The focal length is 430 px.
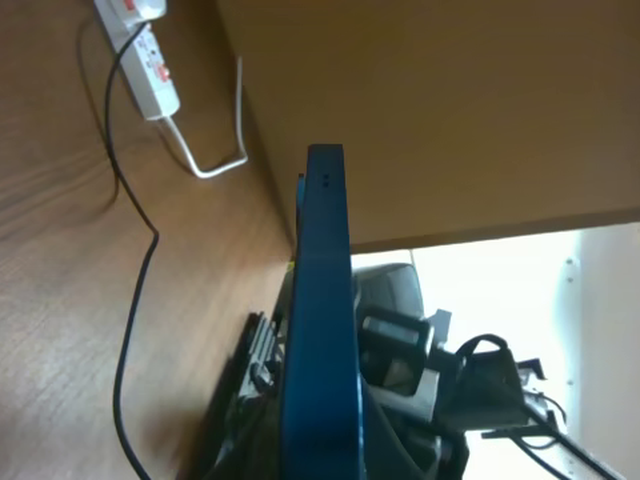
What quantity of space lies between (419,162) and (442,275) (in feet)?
7.749

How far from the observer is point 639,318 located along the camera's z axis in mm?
2948

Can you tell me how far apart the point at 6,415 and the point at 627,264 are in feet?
11.167

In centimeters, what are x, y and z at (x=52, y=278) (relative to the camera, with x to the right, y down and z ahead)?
(-21.4, 3.0, 34.9)

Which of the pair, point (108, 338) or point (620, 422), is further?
point (620, 422)

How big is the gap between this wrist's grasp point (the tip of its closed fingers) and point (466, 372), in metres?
0.239

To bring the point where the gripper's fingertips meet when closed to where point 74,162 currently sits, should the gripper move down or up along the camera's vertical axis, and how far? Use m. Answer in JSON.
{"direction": "up", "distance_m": 0.105}

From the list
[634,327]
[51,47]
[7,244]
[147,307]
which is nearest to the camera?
[7,244]

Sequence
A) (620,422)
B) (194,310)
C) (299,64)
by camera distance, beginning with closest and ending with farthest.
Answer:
(194,310)
(299,64)
(620,422)

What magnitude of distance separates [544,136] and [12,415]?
89.0cm

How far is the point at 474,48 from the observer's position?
2.560 feet

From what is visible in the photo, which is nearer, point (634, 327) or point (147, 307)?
point (147, 307)

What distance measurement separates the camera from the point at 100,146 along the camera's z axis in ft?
1.422

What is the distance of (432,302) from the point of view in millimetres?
3197

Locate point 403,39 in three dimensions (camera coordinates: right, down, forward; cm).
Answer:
(15.4, -37.1, 79.6)

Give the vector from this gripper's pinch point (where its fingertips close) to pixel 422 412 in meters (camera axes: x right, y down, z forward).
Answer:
(0.059, 0.068, 0.157)

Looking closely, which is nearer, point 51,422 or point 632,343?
point 51,422

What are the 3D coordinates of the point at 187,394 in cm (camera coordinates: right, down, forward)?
(-15.4, 17.9, 50.4)

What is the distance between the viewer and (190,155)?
1.872 ft

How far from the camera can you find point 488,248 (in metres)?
2.979

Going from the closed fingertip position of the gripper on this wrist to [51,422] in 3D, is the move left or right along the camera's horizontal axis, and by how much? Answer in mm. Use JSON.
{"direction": "left", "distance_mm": 202}

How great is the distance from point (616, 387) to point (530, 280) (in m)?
1.143

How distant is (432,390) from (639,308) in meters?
3.454

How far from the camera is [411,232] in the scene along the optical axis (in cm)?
95.6

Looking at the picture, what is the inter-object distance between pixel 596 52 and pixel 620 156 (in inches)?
7.99

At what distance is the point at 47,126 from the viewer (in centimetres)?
37.3

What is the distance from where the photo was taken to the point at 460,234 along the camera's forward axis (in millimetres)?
933
